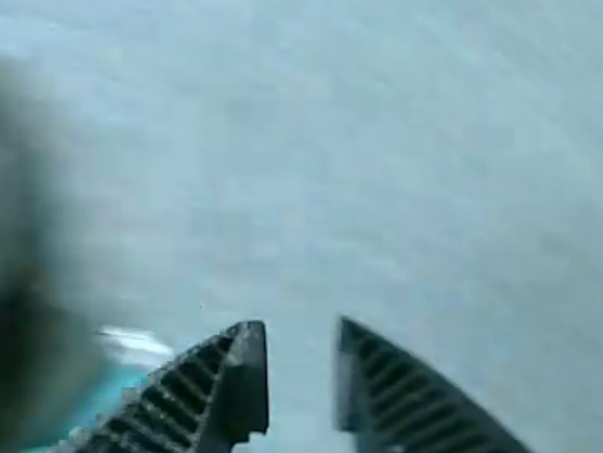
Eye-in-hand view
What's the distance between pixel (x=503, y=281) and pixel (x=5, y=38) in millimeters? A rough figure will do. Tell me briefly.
roughly 213 mm

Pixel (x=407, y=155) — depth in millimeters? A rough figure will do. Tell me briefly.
292 mm, roughly.

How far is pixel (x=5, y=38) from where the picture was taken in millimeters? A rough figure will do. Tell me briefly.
Estimated at 286 mm.

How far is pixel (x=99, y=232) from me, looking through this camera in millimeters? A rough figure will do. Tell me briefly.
278 mm, roughly.

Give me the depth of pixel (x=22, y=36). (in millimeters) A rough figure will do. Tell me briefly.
Approximately 287 mm.

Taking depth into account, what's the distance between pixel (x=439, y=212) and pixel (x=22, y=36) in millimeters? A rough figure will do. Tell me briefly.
roughly 175 mm

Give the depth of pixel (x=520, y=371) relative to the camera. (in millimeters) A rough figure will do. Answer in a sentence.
The camera is 282 mm from pixel (x=520, y=371).

